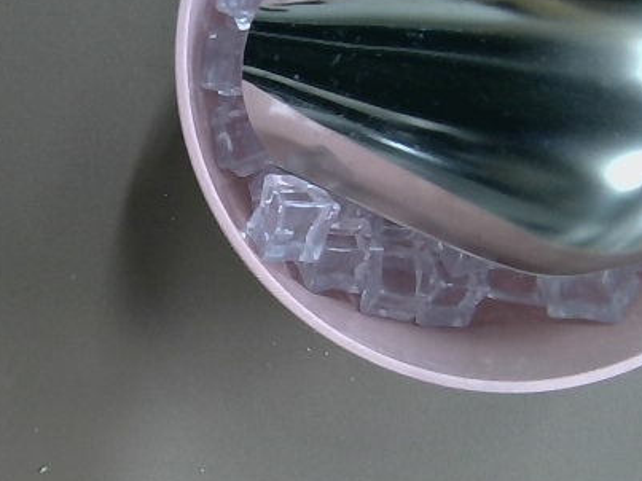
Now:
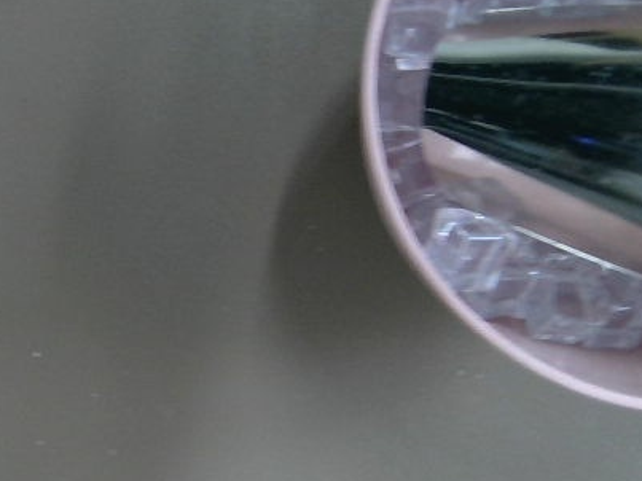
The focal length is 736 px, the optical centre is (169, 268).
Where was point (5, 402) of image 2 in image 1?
out of view
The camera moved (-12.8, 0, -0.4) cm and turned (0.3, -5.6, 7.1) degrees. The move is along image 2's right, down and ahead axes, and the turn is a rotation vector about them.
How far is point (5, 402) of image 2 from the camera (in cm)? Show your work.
In image 1: out of view, so can't triangulate
Estimated depth ≈ 34.0 cm
